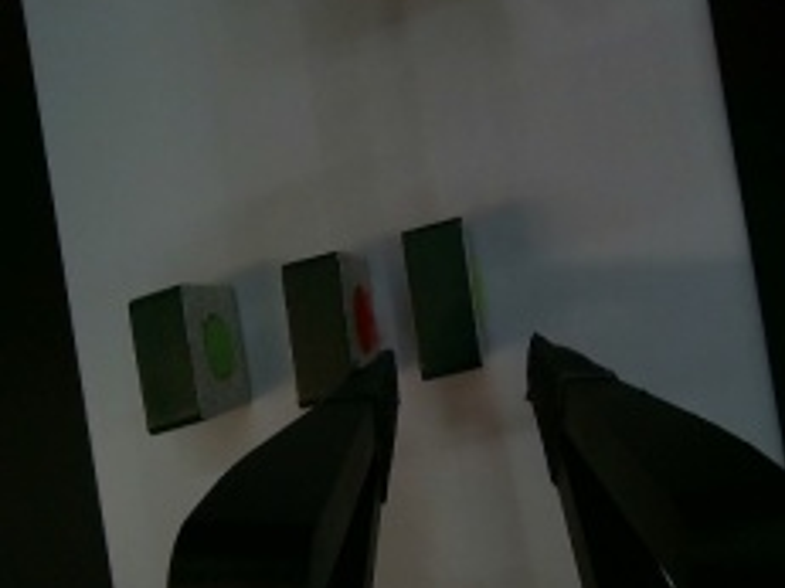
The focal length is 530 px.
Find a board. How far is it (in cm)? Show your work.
Location: (341, 79)
Edge pixels: (74, 337), (746, 232)
Size in the image = √((746 − 74)² + (337 − 232)²) = 680 px
Real size ≈ 27.0 cm
Depth = focal length × real size ÷ size in the image = 530 × 27.0 ÷ 680 = 21.0 cm
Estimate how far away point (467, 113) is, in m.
0.20
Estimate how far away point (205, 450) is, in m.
0.22
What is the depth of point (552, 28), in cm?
19.8
